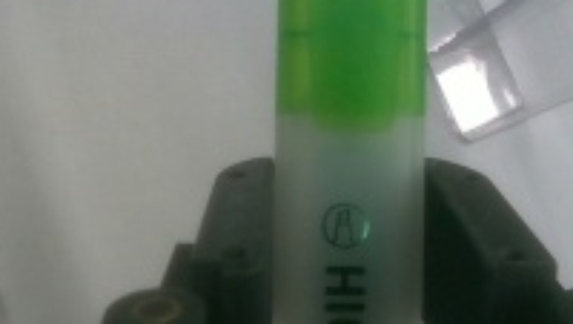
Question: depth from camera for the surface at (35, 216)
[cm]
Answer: 17.0

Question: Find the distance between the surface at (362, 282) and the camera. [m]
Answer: 0.078

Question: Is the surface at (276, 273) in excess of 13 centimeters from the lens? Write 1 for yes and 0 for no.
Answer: 0

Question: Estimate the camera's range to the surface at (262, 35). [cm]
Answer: 23.1

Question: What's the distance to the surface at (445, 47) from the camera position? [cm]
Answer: 26.3

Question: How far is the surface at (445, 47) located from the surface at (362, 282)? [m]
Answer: 0.204

